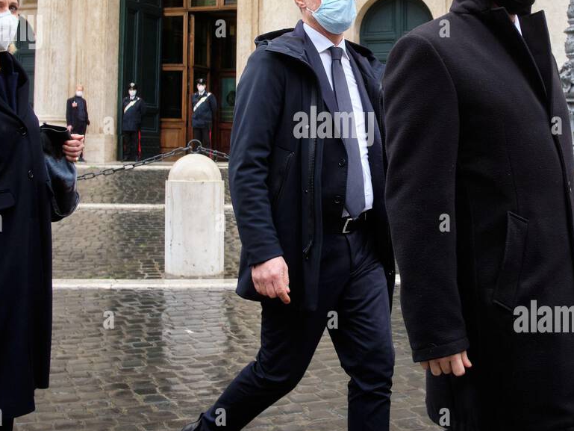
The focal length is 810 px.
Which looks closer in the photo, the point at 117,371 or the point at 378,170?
the point at 378,170

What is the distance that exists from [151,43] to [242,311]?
1754 cm

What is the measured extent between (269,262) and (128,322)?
11.0 feet

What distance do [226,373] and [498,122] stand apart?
9.86 feet

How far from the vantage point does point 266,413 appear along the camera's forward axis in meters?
4.14

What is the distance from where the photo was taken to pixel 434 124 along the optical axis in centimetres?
216

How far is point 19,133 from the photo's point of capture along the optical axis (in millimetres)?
3062

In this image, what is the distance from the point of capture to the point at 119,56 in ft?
70.5

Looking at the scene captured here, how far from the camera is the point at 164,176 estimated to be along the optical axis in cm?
1749

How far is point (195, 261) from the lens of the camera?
25.3ft

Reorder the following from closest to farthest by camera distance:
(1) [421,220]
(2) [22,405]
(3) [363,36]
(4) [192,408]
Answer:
(1) [421,220], (2) [22,405], (4) [192,408], (3) [363,36]

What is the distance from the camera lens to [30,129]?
312cm

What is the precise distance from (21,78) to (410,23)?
55.6 feet

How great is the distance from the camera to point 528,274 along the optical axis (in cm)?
214

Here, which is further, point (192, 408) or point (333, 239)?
point (192, 408)

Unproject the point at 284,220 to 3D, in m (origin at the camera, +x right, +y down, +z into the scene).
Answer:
(-0.01, 0.02, 3.05)

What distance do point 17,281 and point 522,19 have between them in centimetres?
196

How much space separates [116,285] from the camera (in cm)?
722

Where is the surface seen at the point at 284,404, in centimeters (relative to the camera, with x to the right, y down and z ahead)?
(-1, 97, 429)

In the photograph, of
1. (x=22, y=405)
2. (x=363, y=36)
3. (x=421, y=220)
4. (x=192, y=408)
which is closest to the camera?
(x=421, y=220)

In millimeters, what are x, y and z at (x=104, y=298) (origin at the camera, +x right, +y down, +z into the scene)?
(-1485, 669, 6789)

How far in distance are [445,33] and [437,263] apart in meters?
0.66
